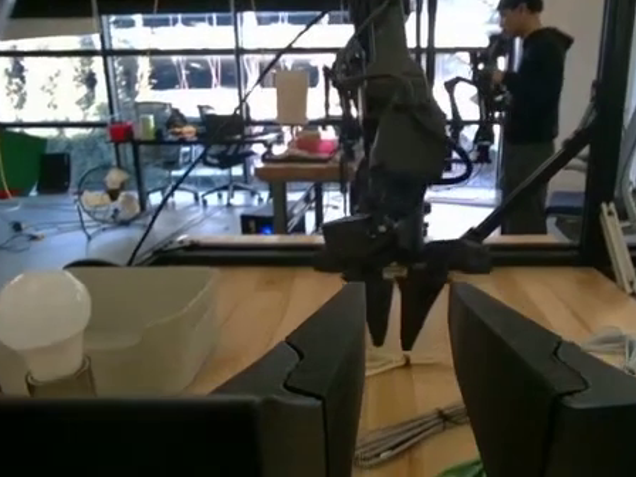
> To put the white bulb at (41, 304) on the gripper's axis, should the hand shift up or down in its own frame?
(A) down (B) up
(A)
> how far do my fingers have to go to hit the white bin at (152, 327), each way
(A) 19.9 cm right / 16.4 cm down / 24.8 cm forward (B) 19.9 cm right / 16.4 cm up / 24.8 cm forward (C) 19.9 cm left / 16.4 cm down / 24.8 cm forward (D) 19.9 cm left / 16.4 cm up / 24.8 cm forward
(C)
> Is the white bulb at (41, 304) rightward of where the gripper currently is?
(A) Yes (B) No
(B)
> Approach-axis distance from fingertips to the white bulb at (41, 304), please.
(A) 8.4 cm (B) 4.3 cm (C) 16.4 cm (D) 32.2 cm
(C)
